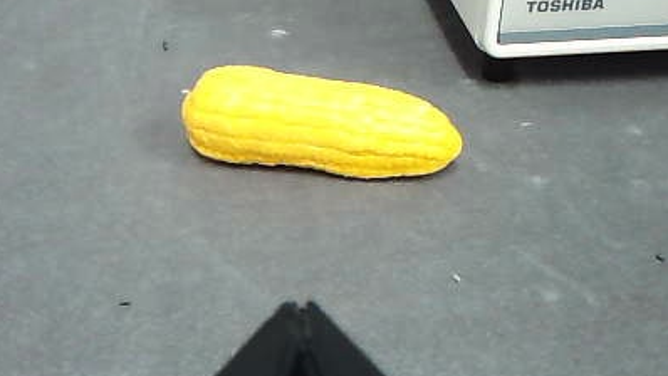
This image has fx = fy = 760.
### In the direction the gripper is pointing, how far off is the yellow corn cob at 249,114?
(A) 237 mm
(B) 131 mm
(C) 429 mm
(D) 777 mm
A

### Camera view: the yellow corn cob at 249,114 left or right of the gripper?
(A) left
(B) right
A

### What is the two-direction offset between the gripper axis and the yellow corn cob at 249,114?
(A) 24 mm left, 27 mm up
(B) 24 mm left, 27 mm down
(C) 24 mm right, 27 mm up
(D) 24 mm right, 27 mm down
B

